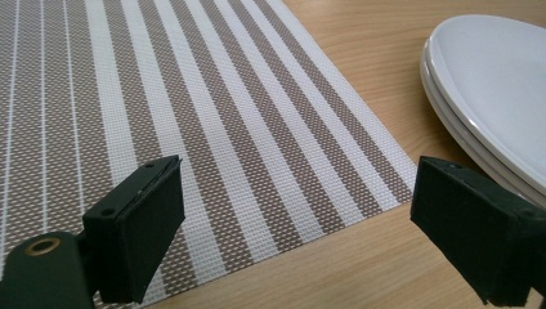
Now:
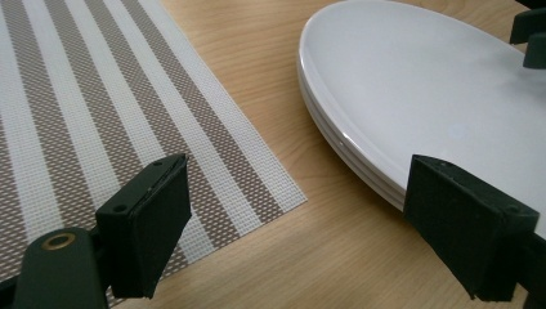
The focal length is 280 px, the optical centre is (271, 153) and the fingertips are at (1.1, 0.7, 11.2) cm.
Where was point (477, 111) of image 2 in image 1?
out of view
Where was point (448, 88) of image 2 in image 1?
out of view
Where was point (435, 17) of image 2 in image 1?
out of view
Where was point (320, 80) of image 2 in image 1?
[451, 81]
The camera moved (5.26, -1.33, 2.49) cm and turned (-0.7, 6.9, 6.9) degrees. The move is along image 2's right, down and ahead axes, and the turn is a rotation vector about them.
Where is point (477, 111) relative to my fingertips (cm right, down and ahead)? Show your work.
Match in image 1: out of view, so can't triangulate
Estimated depth ≈ 18.6 cm
Right of the camera ≈ 13.8 cm
Down from the camera ≈ -2.9 cm
From the fingertips = (right, down, depth) − fingertips = (13.8, -2.9, 18.6) − (1.1, 0.7, 11.2) = (12.7, -3.6, 7.4) cm
Between the fingers? no
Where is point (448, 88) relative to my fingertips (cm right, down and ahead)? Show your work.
Match in image 1: out of view, so can't triangulate
Estimated depth ≈ 19.5 cm
Right of the camera ≈ 12.5 cm
Down from the camera ≈ -4.6 cm
From the fingertips = (right, down, depth) − fingertips = (12.5, -4.6, 19.5) − (1.1, 0.7, 11.2) = (11.4, -5.3, 8.3) cm
Between the fingers? no
